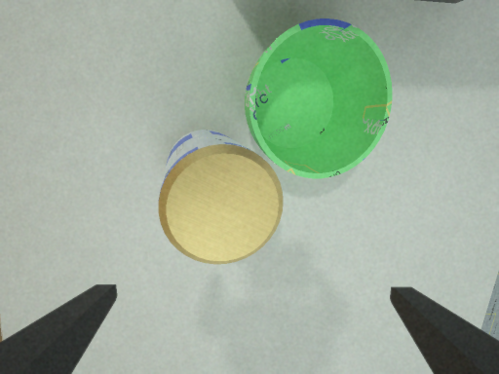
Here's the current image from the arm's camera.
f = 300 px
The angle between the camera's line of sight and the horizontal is 71 deg.
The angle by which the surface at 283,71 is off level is 0 deg.
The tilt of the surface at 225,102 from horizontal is 0 deg.
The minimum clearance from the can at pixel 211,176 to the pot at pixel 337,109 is 0.4 inches.
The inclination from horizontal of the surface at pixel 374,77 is 85 deg.
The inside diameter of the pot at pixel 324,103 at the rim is 3.9 inches.
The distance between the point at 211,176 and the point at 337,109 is 6.8 inches.
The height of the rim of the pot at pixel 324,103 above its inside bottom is 2.4 inches.
